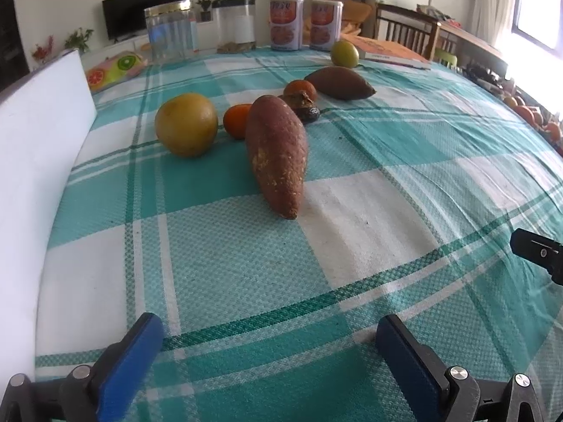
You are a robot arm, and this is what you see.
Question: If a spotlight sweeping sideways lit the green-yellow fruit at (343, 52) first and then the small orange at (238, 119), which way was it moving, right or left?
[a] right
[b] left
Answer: b

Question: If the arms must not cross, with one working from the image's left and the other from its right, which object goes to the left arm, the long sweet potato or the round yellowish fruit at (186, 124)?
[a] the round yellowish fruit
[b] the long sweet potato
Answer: a

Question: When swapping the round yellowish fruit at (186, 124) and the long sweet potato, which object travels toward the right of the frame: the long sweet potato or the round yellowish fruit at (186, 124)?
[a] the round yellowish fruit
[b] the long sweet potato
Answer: a

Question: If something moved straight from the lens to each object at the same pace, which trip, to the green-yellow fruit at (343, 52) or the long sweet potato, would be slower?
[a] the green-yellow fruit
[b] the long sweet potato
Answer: a

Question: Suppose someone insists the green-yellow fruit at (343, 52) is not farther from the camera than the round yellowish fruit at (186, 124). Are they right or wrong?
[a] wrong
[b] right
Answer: a

